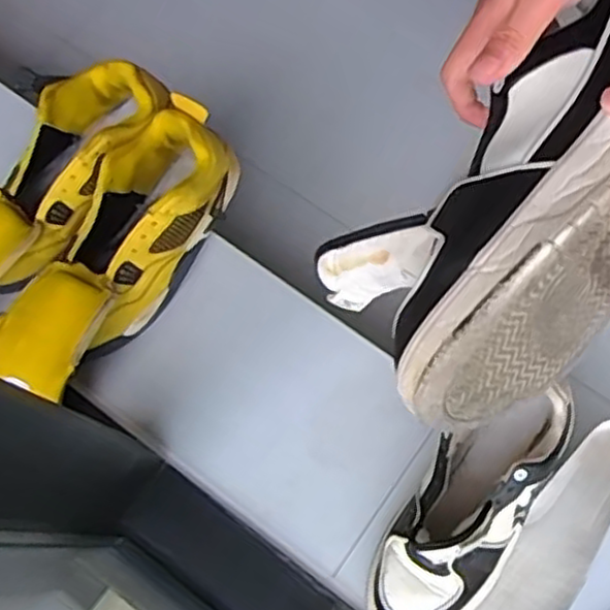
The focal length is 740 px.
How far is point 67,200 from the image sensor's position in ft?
2.630

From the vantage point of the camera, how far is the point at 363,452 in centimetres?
75.9

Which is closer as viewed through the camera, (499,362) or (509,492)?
(499,362)

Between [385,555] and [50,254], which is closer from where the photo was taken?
[385,555]

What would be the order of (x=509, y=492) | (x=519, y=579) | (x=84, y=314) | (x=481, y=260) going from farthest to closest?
(x=84, y=314), (x=519, y=579), (x=509, y=492), (x=481, y=260)

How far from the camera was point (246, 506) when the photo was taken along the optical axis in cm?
74.9

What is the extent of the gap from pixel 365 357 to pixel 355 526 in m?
0.168

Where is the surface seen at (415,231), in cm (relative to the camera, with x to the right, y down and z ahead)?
(6.1, -4.0, 39.9)

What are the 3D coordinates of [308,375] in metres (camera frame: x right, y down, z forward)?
(0.006, 0.073, 0.780)

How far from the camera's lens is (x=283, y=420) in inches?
30.32

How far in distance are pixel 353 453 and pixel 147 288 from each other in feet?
0.892

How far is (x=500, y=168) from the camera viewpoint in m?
0.367

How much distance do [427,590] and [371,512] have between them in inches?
4.12

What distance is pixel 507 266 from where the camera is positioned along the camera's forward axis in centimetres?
32.6

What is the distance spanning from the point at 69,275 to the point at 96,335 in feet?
0.219

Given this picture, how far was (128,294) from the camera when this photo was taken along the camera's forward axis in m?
0.780

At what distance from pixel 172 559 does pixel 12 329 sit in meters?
0.268

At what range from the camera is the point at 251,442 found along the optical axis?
2.512ft

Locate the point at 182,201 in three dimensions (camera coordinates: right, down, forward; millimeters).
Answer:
(-119, -103, 749)

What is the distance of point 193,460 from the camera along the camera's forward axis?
76.8cm

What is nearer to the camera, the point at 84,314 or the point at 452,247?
the point at 452,247

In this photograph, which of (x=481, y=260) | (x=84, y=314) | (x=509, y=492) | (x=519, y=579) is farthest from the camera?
(x=84, y=314)

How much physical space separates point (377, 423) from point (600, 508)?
0.771 ft
